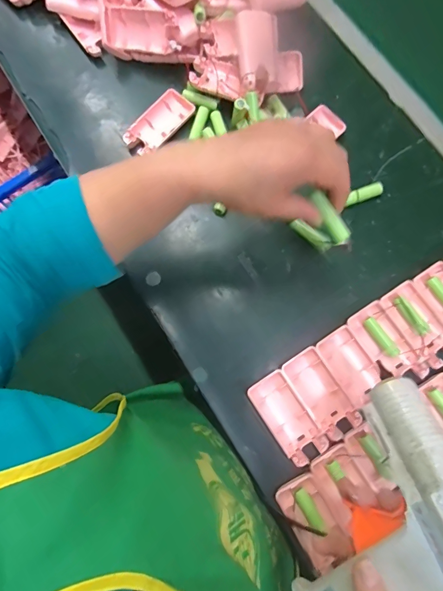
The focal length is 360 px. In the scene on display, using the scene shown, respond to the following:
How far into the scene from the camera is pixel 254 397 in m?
0.387

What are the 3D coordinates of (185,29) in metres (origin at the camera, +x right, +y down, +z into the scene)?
(-0.044, -0.327, 0.439)

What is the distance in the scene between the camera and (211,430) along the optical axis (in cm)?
43.8

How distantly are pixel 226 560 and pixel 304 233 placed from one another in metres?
0.312

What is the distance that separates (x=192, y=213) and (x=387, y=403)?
29.7cm

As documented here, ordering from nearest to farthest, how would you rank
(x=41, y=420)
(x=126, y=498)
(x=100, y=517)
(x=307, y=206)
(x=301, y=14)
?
(x=100, y=517) < (x=126, y=498) < (x=41, y=420) < (x=307, y=206) < (x=301, y=14)

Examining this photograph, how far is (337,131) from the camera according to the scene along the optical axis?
447mm

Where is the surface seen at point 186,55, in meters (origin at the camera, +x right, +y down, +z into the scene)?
(-0.045, -0.310, 0.459)

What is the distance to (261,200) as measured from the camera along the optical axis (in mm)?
284

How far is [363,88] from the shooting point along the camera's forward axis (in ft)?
1.503

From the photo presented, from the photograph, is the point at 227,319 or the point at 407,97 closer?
the point at 227,319

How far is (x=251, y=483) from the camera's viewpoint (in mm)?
395

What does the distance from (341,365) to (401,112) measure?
1.112 ft

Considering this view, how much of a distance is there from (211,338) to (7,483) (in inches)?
10.73

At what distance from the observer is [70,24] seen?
481 millimetres

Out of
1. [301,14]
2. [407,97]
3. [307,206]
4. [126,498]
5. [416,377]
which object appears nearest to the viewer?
[126,498]

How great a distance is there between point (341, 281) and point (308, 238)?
64mm

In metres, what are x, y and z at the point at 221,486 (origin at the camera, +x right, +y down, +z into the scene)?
(0.000, 0.171, 0.320)

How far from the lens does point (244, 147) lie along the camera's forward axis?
0.264 meters

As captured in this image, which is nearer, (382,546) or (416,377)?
(382,546)

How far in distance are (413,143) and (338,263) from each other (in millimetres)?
193

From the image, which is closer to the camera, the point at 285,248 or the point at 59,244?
the point at 59,244

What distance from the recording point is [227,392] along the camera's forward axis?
401 millimetres
